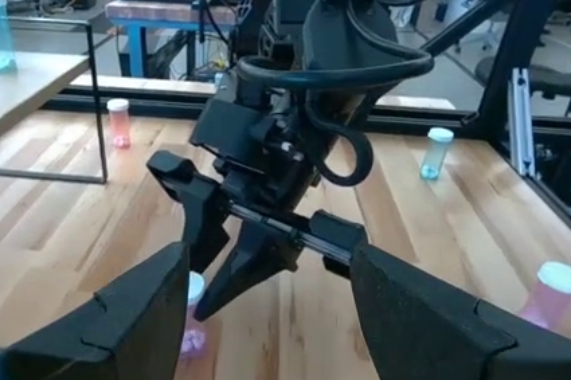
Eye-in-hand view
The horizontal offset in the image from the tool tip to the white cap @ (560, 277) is 0.221 m to the right.
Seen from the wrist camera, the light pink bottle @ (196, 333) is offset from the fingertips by 0.041 m to the left.
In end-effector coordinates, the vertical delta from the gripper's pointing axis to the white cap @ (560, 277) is 0.110 m down.
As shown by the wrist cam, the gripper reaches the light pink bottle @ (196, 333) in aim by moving down.
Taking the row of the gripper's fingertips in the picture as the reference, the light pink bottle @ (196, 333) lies below it.
